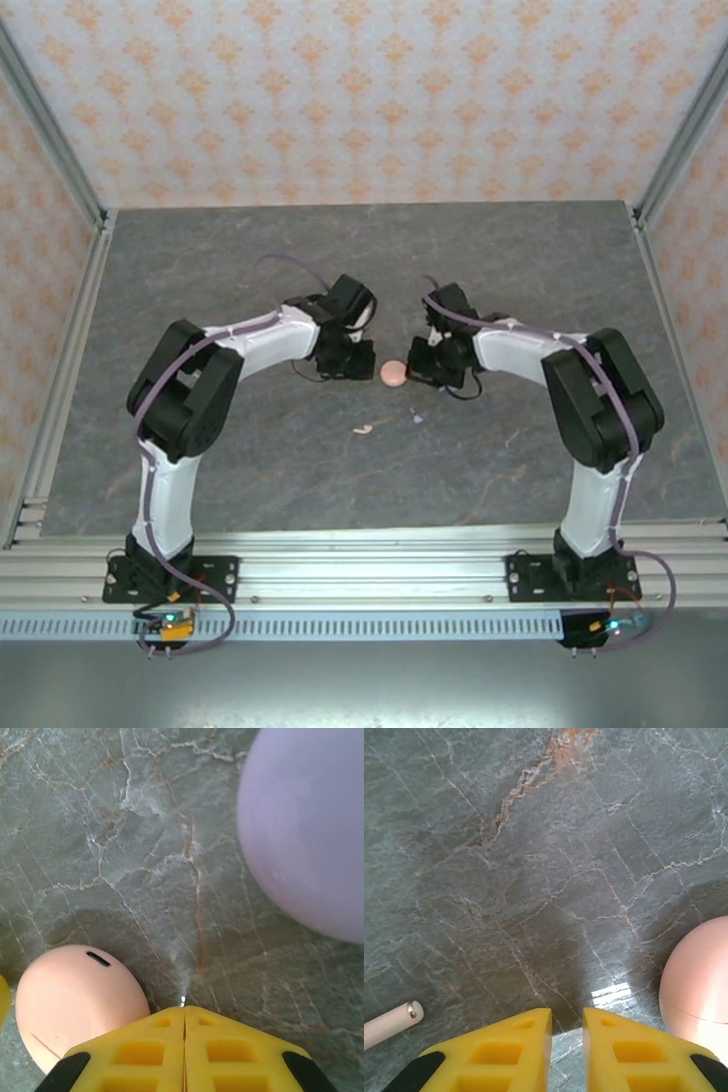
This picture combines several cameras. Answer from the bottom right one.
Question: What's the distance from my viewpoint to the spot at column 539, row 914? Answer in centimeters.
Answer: In this image, the depth of the spot at column 539, row 914 is roughly 8.6 centimeters.

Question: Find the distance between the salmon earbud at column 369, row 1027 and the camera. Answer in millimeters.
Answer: Measured from the camera, the salmon earbud at column 369, row 1027 is 77 millimeters away.

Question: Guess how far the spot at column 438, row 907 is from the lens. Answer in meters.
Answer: The range from the camera to the spot at column 438, row 907 is 0.079 meters.

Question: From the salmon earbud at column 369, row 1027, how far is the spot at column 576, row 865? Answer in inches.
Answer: The 3D distance between the salmon earbud at column 369, row 1027 and the spot at column 576, row 865 comes to 2.7 inches.

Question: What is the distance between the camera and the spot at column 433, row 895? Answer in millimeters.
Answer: The camera is separated from the spot at column 433, row 895 by 78 millimeters.

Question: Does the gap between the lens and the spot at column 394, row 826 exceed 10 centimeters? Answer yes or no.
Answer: no

